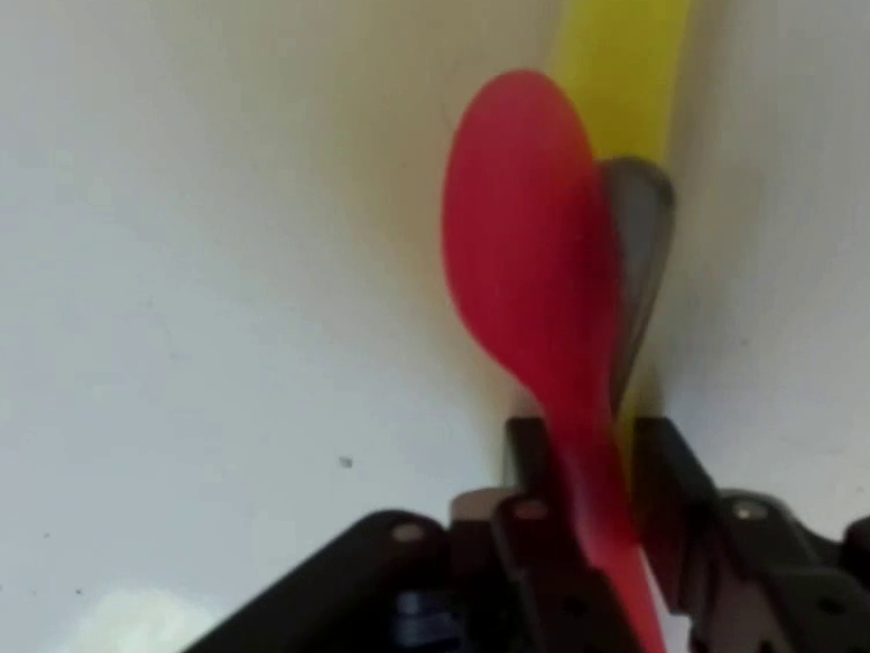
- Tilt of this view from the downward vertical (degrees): 10
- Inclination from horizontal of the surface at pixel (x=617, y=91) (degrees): 7
